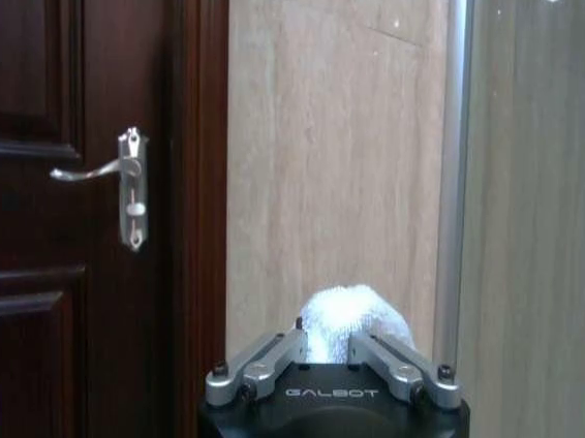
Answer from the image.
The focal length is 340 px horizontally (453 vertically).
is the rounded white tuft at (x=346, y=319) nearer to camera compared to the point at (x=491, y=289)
Yes.
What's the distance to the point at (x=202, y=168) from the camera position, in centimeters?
~48 cm.
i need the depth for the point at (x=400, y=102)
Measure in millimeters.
~664 mm.
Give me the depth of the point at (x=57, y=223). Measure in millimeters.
~509 mm.
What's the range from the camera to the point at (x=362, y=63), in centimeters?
~62 cm.
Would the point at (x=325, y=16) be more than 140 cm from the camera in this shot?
No.
